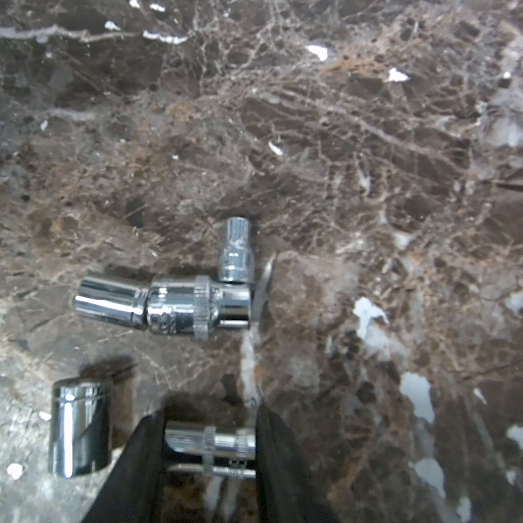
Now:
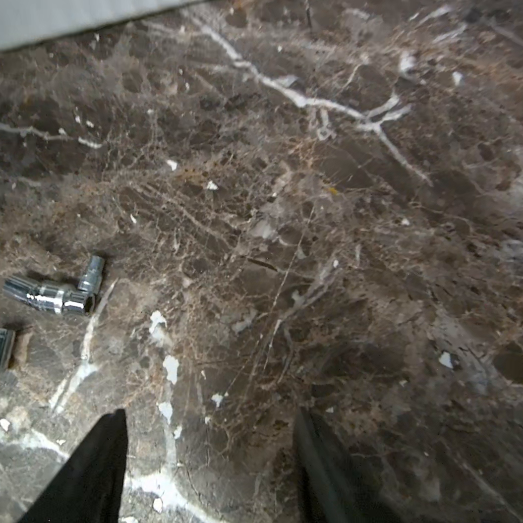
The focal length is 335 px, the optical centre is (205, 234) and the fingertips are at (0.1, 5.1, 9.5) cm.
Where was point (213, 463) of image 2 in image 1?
out of view
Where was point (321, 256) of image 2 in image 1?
out of view
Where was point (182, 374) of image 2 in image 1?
[440, 401]
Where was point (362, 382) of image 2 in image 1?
out of view
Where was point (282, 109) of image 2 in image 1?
out of view
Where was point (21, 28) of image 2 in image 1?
out of view
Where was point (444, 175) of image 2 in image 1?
out of view
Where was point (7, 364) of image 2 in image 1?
[111, 443]
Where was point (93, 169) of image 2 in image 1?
[183, 78]
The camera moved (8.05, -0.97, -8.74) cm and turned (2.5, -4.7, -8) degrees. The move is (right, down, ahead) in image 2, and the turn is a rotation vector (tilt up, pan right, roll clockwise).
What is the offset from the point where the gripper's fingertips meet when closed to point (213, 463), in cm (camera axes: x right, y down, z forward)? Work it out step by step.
Same point in image 1: out of view, so can't triangulate
Depth by eye ≈ 16.4 cm
Right of the camera ≈ 0.4 cm
Down from the camera ≈ 10.5 cm
From the fingertips = (right, down, depth) - fingertips = (0.4, 10.5, 16.4) - (0.1, 5.1, 9.5) = (0.3, 5.4, 6.9) cm
Between the fingers? no
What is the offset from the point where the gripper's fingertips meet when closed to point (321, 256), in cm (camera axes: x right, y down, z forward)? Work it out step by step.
Same point in image 1: out of view, so can't triangulate
Depth by eye ≈ 18.5 cm
Right of the camera = (x - centre x) · depth / focal length = (321 - 205) · 18.5 / 335 = 6.4 cm
Down from the camera = (y - centre y) · depth / focal length = (256 - 234) · 18.5 / 335 = 1.2 cm
From the fingertips = (right, down, depth) - fingertips = (6.4, 1.2, 18.5) - (0.1, 5.1, 9.5) = (6.3, -3.9, 9.0) cm
Between the fingers? no
